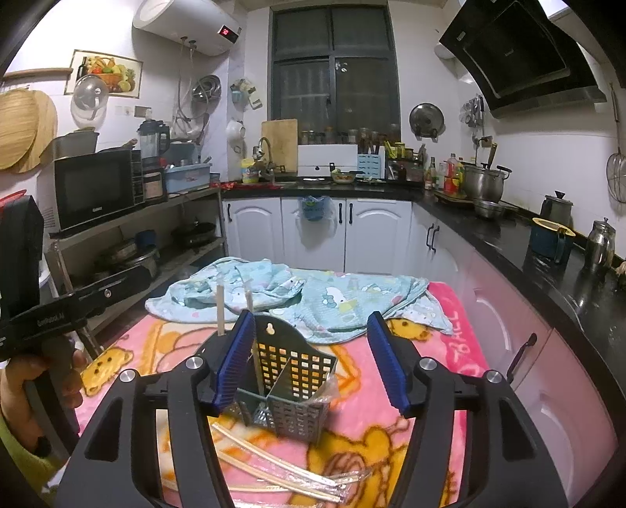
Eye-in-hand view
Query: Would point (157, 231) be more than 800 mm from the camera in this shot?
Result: yes
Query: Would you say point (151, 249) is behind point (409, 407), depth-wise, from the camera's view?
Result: yes
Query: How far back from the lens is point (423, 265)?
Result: 1117 mm
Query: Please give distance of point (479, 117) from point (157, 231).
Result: 2361 mm
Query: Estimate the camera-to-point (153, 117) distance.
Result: 1140 mm
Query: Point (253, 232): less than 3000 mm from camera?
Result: yes
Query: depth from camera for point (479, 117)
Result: 1158 mm
